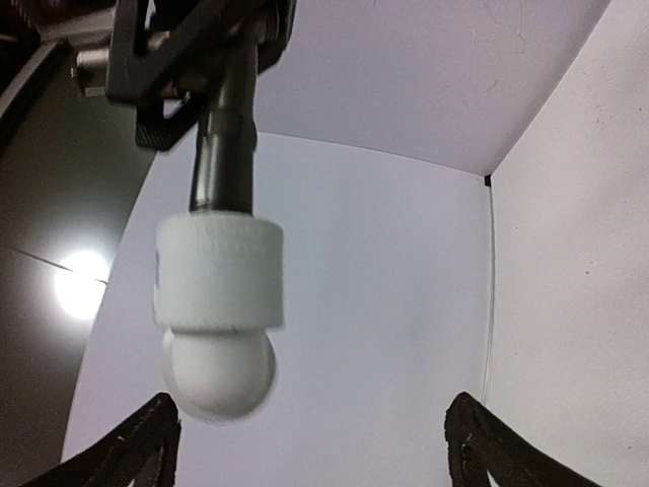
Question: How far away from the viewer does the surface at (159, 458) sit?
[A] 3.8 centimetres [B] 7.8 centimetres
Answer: B

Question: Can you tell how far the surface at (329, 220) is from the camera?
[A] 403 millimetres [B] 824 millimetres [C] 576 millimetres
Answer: B

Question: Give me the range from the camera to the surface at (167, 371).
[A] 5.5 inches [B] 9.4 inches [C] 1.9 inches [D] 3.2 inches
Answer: D

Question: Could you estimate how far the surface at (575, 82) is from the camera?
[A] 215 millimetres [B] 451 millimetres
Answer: B

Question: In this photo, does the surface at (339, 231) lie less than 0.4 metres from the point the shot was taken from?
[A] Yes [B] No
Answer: B

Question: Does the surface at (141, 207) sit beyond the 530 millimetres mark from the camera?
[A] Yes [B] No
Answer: A

